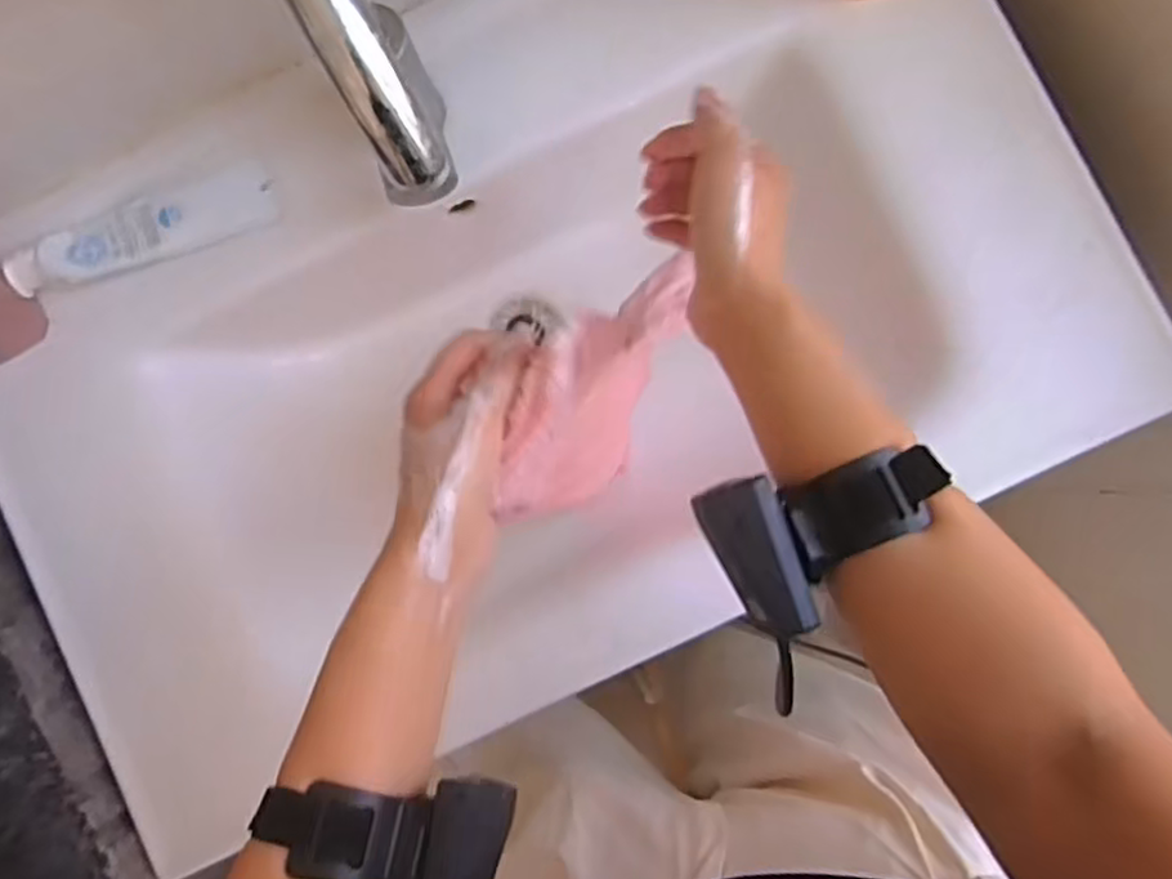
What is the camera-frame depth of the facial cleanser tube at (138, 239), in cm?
60.2
